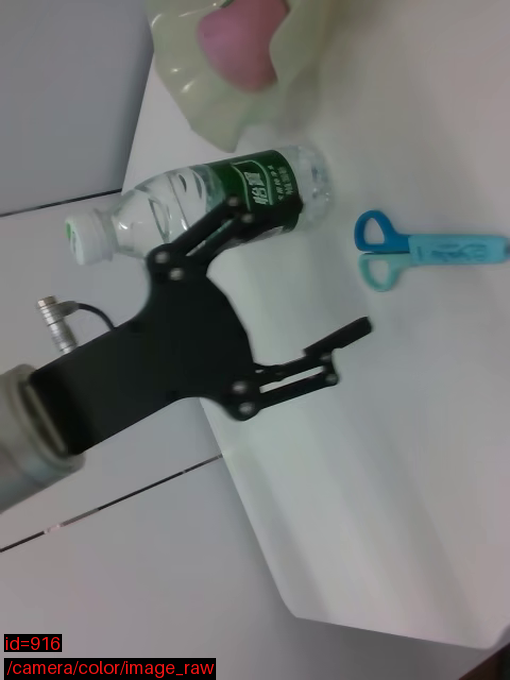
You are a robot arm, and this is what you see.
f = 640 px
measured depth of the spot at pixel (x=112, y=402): 0.285 metres
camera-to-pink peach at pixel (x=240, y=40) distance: 0.420 metres
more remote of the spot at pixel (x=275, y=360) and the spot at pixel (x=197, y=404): the spot at pixel (x=197, y=404)
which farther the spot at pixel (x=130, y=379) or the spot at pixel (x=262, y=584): the spot at pixel (x=262, y=584)
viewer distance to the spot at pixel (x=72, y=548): 0.766 metres
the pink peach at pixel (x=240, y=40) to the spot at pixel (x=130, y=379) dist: 0.253 metres
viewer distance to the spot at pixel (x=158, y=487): 0.829 metres
